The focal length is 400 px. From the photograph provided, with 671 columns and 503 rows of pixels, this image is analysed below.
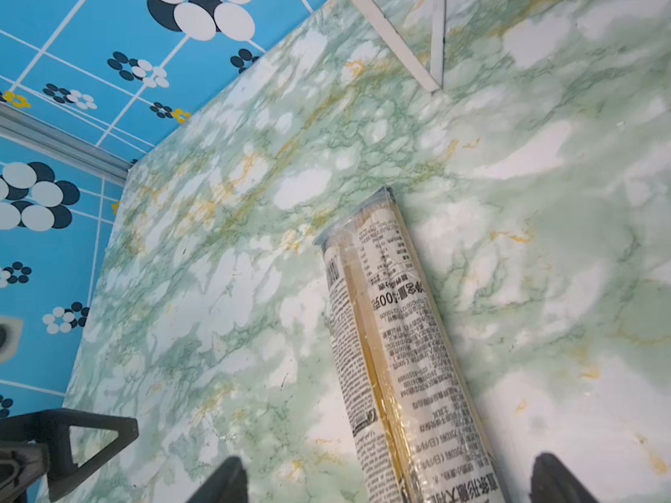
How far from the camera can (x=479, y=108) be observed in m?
0.278

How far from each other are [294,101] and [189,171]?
23.9 cm

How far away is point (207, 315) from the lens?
1.518 ft

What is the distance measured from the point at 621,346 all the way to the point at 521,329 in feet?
0.160

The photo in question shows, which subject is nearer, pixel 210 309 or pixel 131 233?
pixel 210 309

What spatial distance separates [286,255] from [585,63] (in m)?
0.282

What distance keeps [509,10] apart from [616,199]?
17.3cm

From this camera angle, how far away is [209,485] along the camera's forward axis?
8.8cm

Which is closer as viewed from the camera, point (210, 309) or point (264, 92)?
point (210, 309)

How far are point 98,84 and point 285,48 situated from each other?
0.384 m

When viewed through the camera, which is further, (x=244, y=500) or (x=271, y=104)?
(x=271, y=104)

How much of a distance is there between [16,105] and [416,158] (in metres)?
0.816

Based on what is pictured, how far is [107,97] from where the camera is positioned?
0.752 meters

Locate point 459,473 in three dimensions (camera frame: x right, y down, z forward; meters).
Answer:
(0.061, 0.101, 0.185)

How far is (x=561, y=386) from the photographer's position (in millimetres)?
188

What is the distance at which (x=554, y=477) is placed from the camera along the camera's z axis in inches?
2.94

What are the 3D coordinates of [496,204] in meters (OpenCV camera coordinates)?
(0.105, -0.028, 0.245)

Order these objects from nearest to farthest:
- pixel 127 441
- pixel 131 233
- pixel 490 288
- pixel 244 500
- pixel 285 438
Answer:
pixel 244 500
pixel 490 288
pixel 285 438
pixel 127 441
pixel 131 233

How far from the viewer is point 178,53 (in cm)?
65.4

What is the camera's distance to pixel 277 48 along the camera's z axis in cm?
55.3

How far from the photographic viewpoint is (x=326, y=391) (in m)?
0.302

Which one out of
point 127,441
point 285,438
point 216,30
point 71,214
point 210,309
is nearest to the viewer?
point 285,438

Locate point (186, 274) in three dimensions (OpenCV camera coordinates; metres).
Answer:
(-0.184, 0.028, 0.534)
